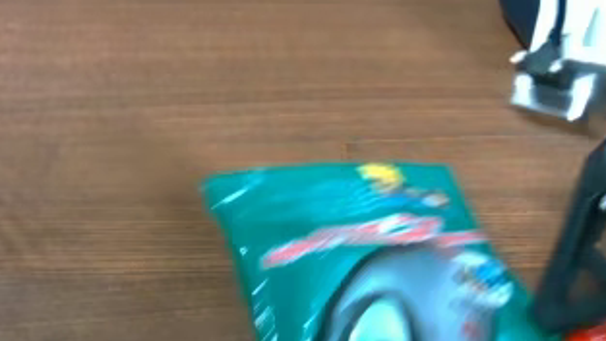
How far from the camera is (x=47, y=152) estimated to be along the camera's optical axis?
0.358 m

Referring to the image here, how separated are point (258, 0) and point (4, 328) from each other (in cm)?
33.5

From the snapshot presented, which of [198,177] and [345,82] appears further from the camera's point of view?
[345,82]

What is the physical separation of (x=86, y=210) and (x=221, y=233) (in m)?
0.070

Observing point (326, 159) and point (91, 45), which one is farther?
point (91, 45)

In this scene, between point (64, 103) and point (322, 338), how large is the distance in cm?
23.5

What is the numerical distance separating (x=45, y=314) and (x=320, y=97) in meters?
0.219

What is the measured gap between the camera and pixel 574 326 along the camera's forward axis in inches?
9.94

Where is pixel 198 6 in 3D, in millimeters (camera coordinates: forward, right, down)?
(506, -79, -125)

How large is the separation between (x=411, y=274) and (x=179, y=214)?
0.408 ft

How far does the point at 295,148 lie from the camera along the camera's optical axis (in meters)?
0.373

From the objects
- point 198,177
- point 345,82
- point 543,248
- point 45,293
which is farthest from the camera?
point 345,82

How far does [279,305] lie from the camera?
0.267m

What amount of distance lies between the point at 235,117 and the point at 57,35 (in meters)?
0.155

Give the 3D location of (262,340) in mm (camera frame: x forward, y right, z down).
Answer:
(262, -17, 72)

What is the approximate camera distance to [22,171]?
0.344 m

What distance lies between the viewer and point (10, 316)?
0.270 metres

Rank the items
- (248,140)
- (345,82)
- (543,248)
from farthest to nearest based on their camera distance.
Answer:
(345,82)
(248,140)
(543,248)

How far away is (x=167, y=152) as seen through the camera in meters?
0.364

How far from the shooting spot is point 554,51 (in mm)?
295

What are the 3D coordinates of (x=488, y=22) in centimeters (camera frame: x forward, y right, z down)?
(51.9, 15.3, -12.0)

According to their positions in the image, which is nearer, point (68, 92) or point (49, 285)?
point (49, 285)

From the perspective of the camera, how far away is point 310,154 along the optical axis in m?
0.370
